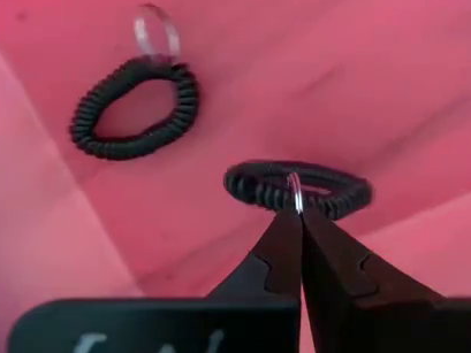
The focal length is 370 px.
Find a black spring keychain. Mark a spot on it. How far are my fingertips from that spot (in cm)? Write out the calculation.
Where the fingertips would meet: at (301, 227), depth ≈ 11.0 cm
Black spring keychain: at (150, 67), depth ≈ 14.9 cm
Forward = object depth - fingertip depth = 14.9 - 11.0 = 3.9 cm
Right of the fingertips ≈ -5.7 cm
Down from the fingertips ≈ -5.7 cm
Straight-line distance = sqrt(forward^2 + right^2 + down^2) = sqrt(3.9^2 + (-5.7)^2 + (-5.7)^2) = 9.0 cm
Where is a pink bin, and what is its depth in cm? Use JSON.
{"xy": [420, 70], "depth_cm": 14.9}
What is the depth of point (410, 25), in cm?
14.5
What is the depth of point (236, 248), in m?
0.171
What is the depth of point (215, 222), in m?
0.169
